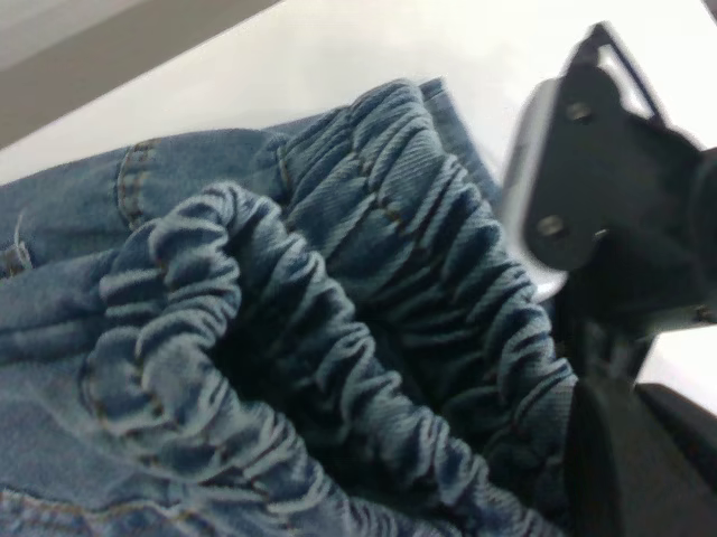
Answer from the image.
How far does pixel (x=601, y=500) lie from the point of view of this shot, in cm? Somewhere near 8.8 cm.
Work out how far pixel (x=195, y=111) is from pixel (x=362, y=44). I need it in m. Looks like 0.116 m.
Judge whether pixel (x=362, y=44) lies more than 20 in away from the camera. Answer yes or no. No
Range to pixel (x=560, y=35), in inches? Maybe 19.3 in.
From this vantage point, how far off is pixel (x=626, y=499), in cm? I'd say 8.7 cm.
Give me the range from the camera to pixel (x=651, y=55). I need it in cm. That's 52.9 cm.
